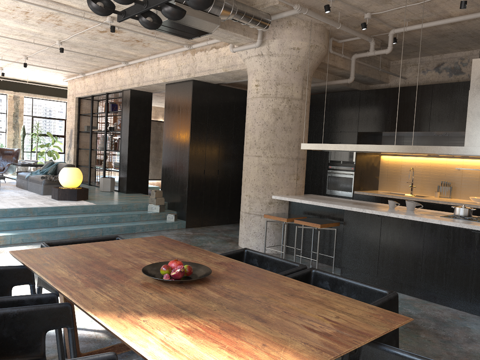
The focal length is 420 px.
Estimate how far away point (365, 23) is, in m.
6.21
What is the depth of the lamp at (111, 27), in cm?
673.1
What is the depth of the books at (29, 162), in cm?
1084.4
